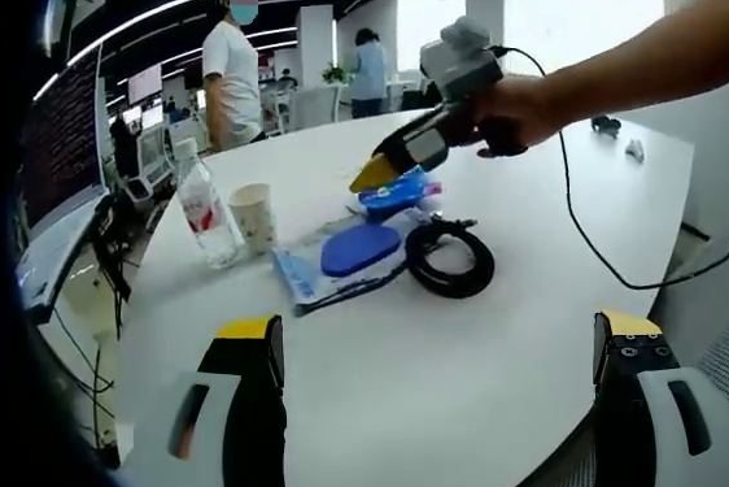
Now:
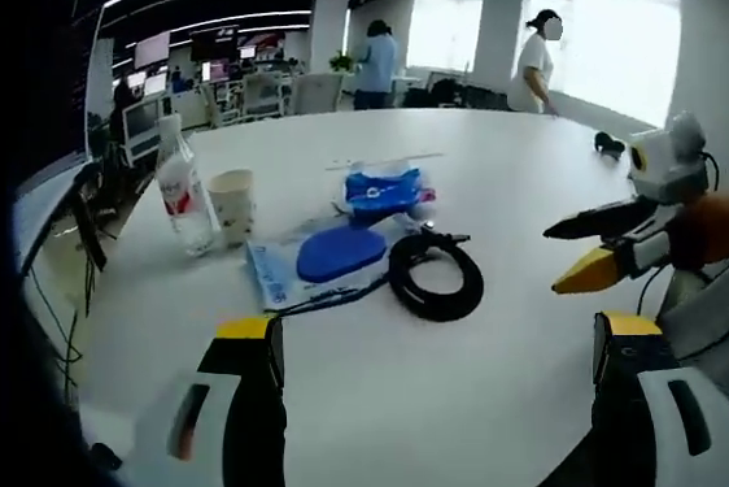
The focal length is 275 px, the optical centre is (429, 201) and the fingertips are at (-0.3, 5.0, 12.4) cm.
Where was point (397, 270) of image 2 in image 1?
[414, 258]
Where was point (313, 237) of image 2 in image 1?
[333, 237]
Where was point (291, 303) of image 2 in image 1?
[319, 296]
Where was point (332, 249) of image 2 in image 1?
[352, 246]
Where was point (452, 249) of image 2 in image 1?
[462, 234]
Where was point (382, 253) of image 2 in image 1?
[397, 245]
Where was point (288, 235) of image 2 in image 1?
[310, 238]
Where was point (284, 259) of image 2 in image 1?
[309, 259]
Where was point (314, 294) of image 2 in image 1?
[340, 286]
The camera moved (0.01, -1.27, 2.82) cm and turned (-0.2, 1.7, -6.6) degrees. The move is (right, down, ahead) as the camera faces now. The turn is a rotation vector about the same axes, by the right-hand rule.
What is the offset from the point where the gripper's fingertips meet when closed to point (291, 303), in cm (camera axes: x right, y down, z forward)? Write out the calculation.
Match in image 1: (319, 296)
Lens distortion: too large to triangulate
Depth by eye ≈ 22.8 cm
Right of the camera ≈ -13.3 cm
Down from the camera ≈ 9.8 cm
From the fingertips = (right, down, depth) - fingertips = (-13.3, 9.8, 22.8) - (-0.3, 5.0, 12.4) = (-13.0, 4.8, 10.4) cm
Between the fingers? no
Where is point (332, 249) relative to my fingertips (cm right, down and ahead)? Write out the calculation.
Match in image 1: (352, 246)
Lens distortion: too large to triangulate
Depth by eye ≈ 30.0 cm
Right of the camera ≈ -11.1 cm
Down from the camera ≈ 5.6 cm
From the fingertips = (right, down, depth) - fingertips = (-11.1, 5.6, 30.0) - (-0.3, 5.0, 12.4) = (-10.8, 0.6, 17.6) cm
Between the fingers? no
